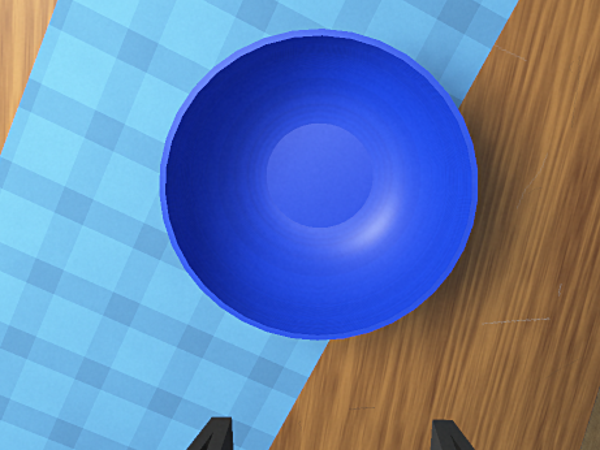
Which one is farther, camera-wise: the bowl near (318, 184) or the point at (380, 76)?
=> the bowl near (318, 184)
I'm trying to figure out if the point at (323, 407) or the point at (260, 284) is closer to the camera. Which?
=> the point at (260, 284)
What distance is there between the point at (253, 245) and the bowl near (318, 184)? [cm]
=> ~5.3 centimetres
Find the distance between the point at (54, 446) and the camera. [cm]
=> ~36.0 centimetres
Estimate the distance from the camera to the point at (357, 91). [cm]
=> ~27.0 centimetres
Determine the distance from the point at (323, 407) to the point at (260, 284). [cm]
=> ~11.3 centimetres
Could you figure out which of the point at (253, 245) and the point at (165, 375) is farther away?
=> the point at (165, 375)
